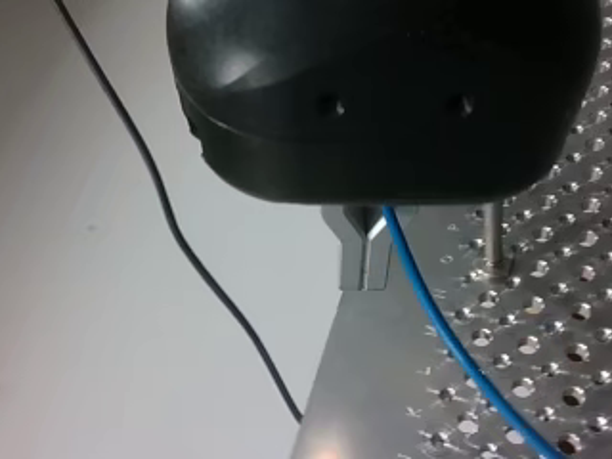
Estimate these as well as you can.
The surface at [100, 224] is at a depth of 135 centimeters.
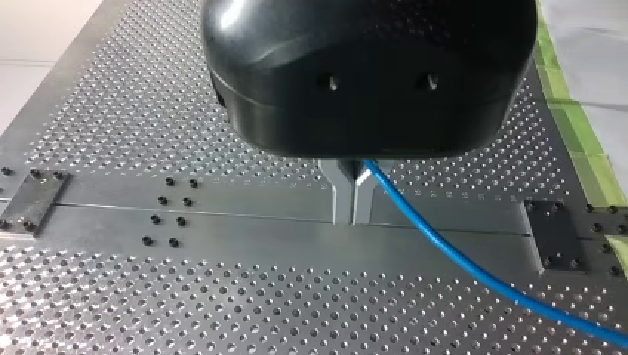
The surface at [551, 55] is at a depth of 78 centimeters.
